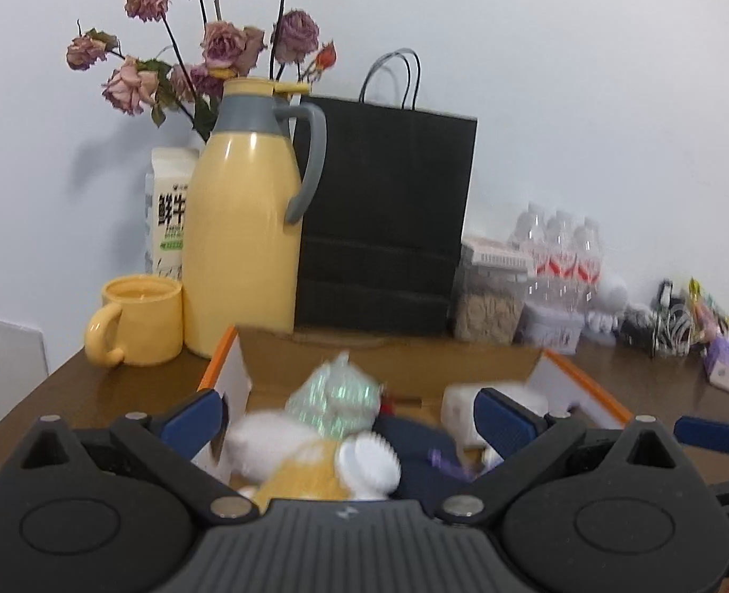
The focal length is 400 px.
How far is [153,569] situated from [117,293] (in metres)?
0.43

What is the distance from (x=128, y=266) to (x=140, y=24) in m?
0.47

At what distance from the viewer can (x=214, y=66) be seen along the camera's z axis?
0.38 m

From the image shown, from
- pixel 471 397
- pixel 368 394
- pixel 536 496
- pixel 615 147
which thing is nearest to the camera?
pixel 536 496

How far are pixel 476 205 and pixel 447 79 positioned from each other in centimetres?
22.6

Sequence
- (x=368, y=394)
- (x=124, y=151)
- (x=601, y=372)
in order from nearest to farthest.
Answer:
(x=368, y=394), (x=601, y=372), (x=124, y=151)

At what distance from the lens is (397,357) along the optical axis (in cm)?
38.1

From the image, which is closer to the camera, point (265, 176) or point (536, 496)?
point (536, 496)

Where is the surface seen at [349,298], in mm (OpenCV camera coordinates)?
(-22, 2, 567)

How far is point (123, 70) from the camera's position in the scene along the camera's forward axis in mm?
345

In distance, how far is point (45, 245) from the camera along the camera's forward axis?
0.62 metres

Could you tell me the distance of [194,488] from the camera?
0.205ft

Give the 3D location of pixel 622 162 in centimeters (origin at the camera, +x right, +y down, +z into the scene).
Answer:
(52.5, -26.8, 64.6)

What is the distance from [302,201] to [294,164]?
0.184ft

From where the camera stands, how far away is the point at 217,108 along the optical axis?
18.93 inches

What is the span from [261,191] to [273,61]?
0.19m

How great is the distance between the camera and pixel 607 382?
499 mm

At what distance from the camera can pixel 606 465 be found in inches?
2.69

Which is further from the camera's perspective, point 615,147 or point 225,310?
point 615,147

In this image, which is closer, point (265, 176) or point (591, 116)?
point (265, 176)

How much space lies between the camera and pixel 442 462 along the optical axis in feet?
0.81

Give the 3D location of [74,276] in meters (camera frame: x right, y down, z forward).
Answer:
(-0.581, -0.039, 0.641)

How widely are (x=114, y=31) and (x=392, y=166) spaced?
0.60m
